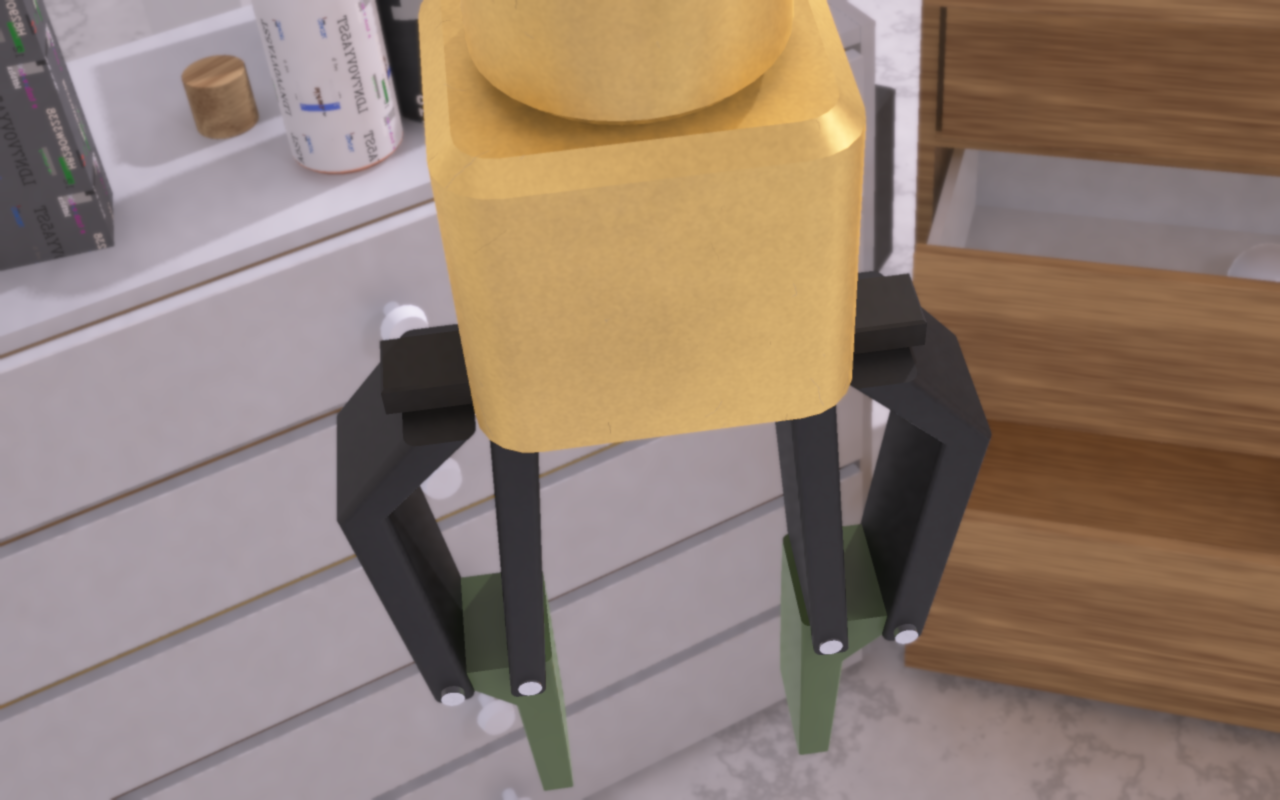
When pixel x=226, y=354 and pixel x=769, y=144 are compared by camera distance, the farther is pixel x=226, y=354.
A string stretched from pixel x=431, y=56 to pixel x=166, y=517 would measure 78.6 centimeters.
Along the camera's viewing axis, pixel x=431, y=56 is 23.3 centimeters out.
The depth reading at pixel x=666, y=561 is 121.5 centimeters.
